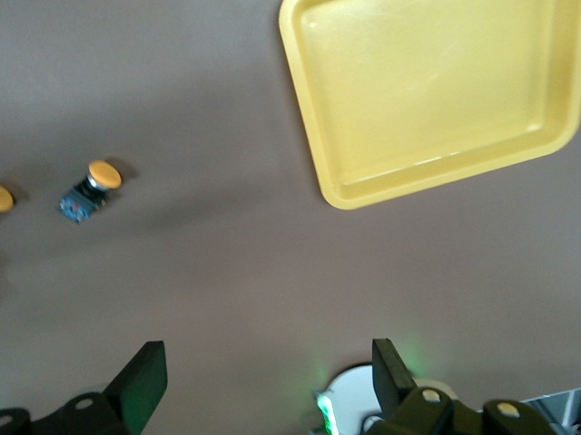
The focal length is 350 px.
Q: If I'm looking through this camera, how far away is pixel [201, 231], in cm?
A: Looks like 49.3 cm.
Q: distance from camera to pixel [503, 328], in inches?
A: Roughly 25.2 in.
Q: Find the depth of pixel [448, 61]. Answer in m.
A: Pixel [448, 61] sits about 0.413 m away.
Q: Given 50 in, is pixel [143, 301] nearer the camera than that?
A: yes
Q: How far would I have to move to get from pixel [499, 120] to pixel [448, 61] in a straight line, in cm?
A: Looks like 11.2 cm.
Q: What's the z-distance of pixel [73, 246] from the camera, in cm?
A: I'd say 48.7 cm.
